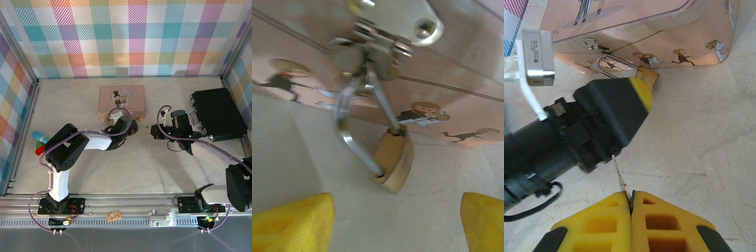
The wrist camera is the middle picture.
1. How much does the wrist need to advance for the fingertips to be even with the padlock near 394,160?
9 millimeters.
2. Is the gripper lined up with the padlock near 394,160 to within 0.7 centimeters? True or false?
False.
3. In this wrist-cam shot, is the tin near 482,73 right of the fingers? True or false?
True.
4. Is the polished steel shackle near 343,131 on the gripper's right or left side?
Left.
